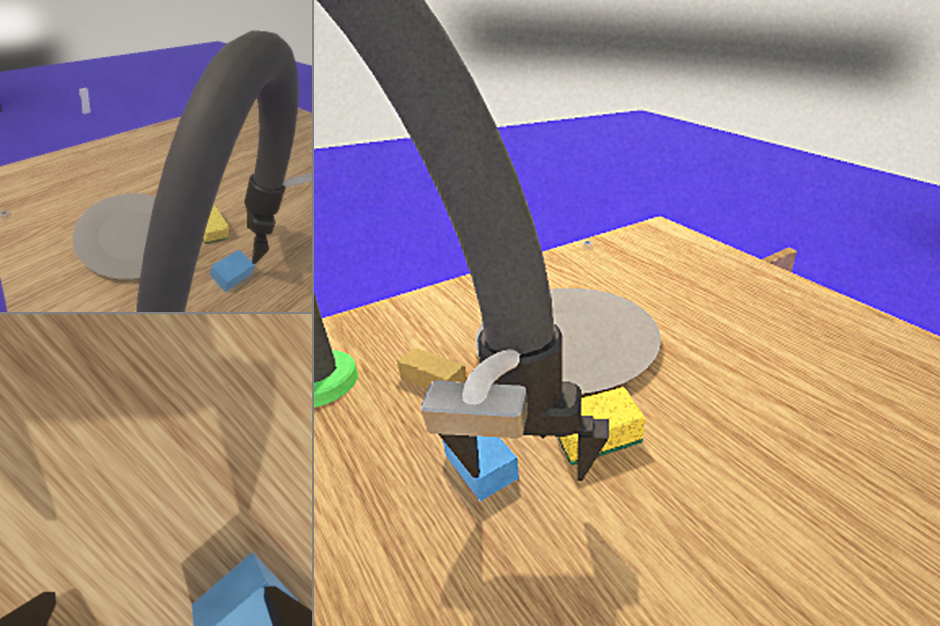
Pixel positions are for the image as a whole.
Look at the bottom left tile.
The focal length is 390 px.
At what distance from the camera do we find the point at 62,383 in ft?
0.627

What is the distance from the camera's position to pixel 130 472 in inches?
7.86

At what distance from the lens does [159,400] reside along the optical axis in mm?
191

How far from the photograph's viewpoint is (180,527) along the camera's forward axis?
0.205 metres

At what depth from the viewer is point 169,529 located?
0.206 metres

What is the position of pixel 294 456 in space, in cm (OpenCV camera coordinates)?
(7.1, -0.7, 19.4)

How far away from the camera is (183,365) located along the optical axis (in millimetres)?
187

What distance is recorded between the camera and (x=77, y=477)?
7.92 inches

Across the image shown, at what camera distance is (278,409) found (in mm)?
189

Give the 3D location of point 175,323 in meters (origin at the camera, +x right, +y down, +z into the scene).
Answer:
(0.009, -0.071, 0.182)

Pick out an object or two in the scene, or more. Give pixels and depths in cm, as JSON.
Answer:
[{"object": "block", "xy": [241, 624], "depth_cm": 18.2}]

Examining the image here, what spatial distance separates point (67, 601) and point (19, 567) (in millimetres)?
31
